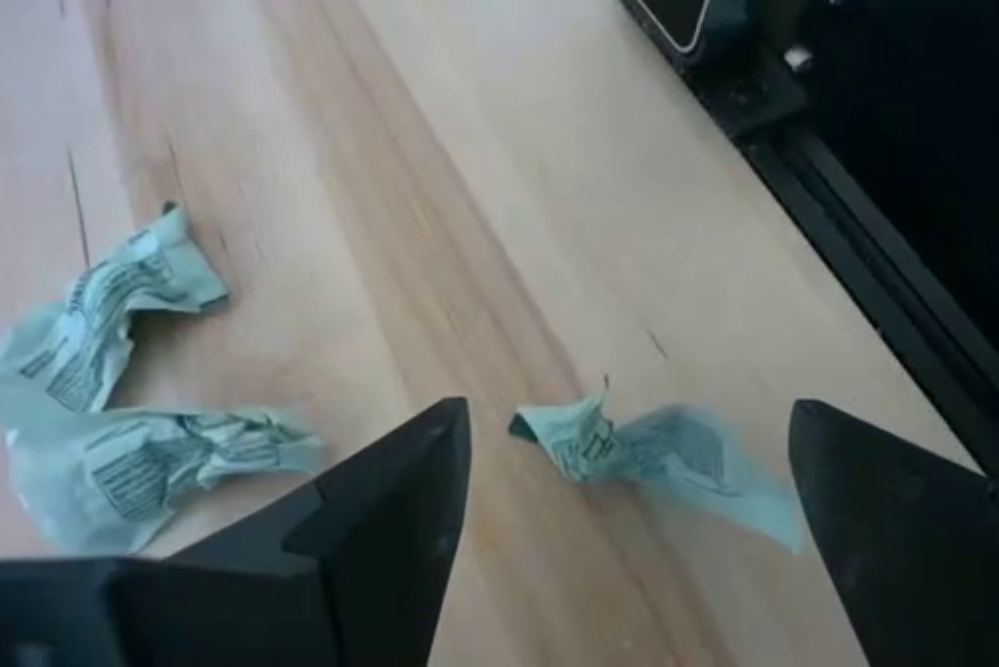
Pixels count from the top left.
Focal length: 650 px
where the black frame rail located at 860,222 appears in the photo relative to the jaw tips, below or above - above
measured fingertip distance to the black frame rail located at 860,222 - 0.09 meters
